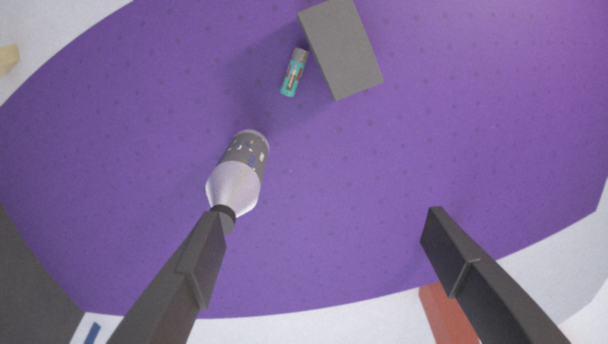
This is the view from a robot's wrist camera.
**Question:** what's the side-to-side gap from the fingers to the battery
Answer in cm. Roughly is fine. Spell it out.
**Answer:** Two centimetres to the left

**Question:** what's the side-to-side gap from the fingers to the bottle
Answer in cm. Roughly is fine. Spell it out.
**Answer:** Eight centimetres to the left

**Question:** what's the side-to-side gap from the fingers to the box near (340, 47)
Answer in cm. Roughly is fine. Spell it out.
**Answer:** Four centimetres to the right

